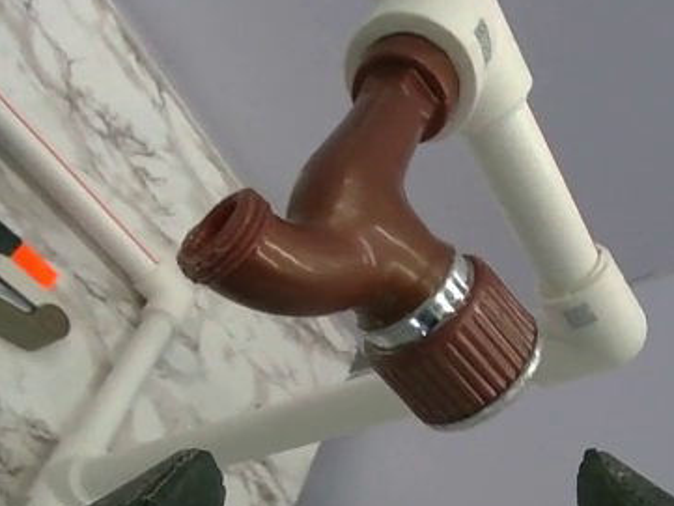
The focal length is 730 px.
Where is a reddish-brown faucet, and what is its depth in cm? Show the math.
Pixel: (449, 337)
Opposite edges: (311, 160), (528, 375)
Span in the image = √((528 − 311)² + (375 − 160)²) = 305 px
Physical span ≈ 7.0 cm
Depth = focal length × physical span ÷ span in the image = 730 × 7.0 ÷ 305 = 16.8 cm
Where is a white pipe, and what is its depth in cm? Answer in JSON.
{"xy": [30, 159], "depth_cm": 52.1}
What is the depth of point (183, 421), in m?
0.60
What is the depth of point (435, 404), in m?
0.17
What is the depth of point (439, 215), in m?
0.74
